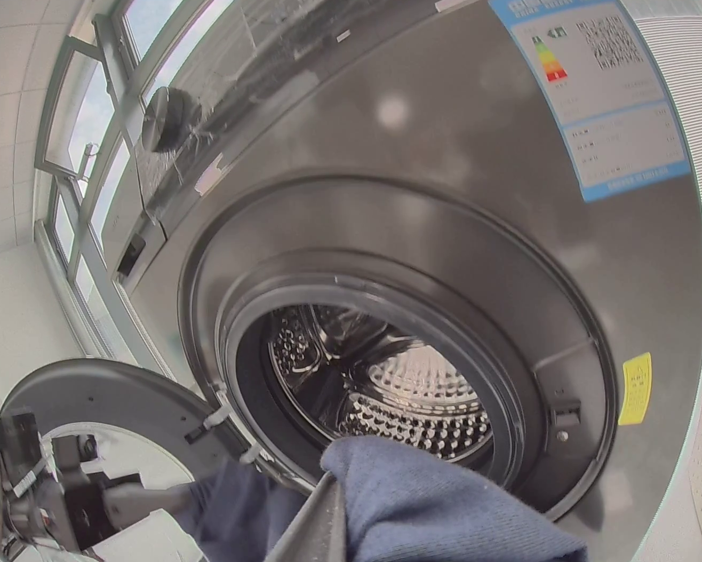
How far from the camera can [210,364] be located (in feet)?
1.045

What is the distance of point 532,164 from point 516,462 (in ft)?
0.701

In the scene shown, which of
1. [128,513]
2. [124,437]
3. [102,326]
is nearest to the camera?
[128,513]

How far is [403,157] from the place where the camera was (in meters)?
0.141

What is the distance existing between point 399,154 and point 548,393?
17.4cm

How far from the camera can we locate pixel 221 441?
0.310 meters

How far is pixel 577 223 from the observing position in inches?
4.44

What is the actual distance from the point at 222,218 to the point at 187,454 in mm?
310

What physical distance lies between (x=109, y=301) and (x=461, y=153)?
2934 millimetres

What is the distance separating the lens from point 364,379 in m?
0.602

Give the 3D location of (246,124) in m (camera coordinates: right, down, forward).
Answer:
(-0.069, -0.107, 0.170)

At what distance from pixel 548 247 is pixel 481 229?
3.6cm

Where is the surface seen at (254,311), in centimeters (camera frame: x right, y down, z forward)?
(-8.6, 2.6, 23.6)

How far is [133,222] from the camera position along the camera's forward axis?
0.850ft

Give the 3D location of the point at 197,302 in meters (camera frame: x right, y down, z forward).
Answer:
(-0.169, 0.020, 0.280)

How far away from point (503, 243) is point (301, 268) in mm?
136

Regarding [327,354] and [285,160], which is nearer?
[285,160]

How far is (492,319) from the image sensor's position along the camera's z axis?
15.6cm

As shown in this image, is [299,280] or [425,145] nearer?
[425,145]

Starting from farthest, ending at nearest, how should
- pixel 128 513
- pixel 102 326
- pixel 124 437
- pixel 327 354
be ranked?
pixel 102 326 → pixel 327 354 → pixel 124 437 → pixel 128 513

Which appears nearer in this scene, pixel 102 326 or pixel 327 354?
pixel 327 354

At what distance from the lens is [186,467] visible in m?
0.285

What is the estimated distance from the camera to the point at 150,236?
0.264 meters
